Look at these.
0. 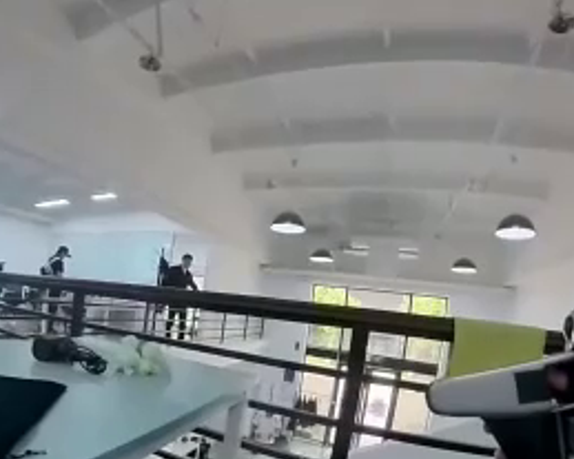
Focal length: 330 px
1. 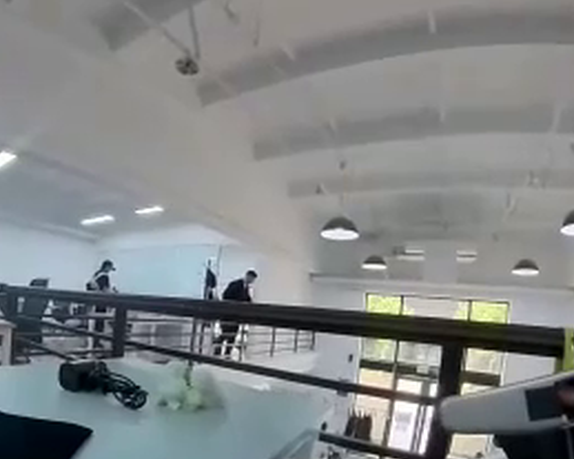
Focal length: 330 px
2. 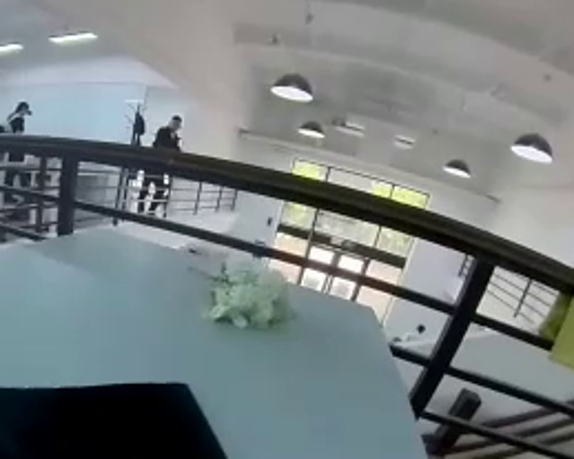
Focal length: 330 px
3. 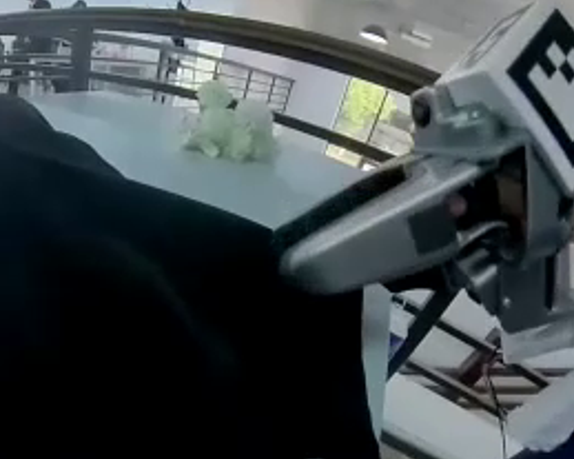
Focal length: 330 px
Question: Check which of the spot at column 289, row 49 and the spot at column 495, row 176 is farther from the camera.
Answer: the spot at column 289, row 49

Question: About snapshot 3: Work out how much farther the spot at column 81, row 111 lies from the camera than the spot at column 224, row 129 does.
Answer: ~0.08 m

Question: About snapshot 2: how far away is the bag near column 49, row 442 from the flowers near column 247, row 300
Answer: ~0.36 m

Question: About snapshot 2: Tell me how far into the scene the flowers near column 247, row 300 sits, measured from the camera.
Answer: ~0.51 m

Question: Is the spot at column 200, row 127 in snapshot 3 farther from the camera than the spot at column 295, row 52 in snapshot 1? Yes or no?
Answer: no

